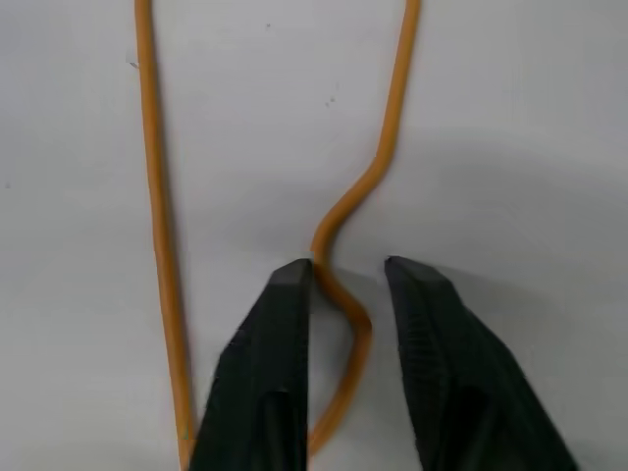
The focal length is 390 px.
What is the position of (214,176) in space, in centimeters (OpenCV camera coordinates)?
(-2.7, -1.6, 10.7)

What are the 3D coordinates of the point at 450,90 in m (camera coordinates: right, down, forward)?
(0.037, -0.038, 0.102)

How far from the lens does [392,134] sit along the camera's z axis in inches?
4.03

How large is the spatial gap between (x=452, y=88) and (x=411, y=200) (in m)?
0.032

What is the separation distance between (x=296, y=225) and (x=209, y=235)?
2.4cm

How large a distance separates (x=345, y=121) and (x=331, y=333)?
0.057 meters

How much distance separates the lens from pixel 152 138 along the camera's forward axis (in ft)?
0.354

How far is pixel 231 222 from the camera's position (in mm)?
104

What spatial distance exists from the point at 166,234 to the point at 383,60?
0.076 meters

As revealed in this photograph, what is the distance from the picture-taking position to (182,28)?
0.112 metres

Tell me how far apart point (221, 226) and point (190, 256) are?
0.012 metres

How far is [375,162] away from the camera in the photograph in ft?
0.335

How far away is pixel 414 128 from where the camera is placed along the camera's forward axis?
103 mm

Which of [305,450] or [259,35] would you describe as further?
[259,35]

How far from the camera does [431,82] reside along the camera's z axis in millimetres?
103

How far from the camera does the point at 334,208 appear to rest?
0.332 feet

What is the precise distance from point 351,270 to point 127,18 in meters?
0.101

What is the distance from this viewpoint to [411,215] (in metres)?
0.101

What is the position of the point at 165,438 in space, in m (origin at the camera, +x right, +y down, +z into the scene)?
(-0.039, 0.055, 0.102)
